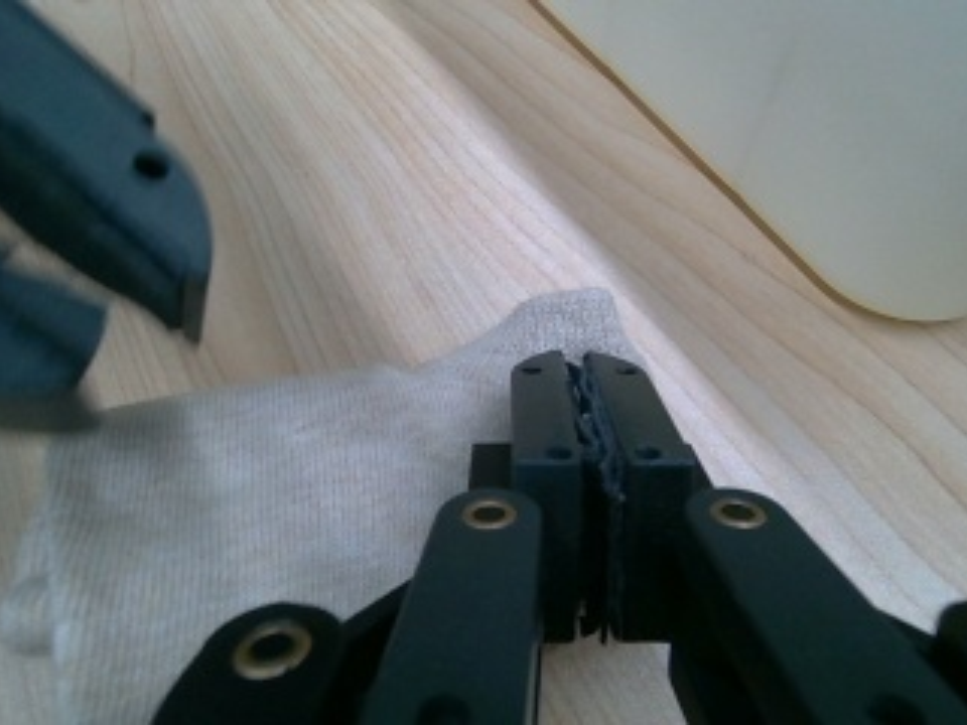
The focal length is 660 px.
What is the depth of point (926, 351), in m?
0.15
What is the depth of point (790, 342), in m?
0.15
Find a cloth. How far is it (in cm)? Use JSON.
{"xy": [243, 496], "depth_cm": 10.6}
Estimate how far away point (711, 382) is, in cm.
14.1
